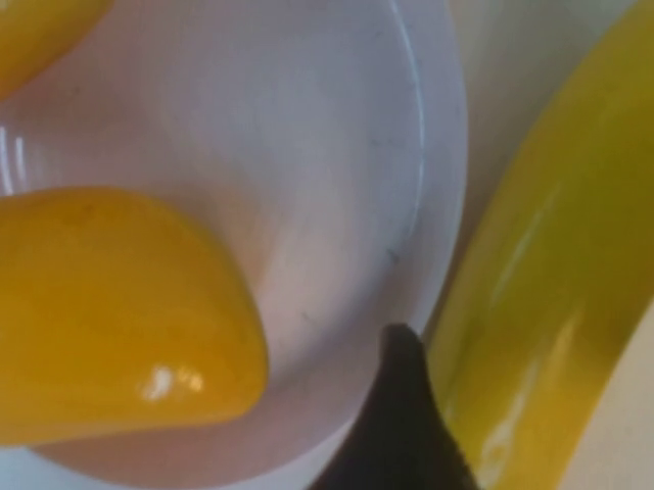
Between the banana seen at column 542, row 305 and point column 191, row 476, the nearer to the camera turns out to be the banana seen at column 542, row 305.
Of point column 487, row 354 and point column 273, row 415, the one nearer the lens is point column 487, row 354.
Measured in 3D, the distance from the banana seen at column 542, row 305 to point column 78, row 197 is 4.4 in.
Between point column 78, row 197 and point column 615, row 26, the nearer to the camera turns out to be point column 615, row 26.
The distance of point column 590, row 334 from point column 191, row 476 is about 5.0 in.
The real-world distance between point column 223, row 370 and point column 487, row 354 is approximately 2.4 in.
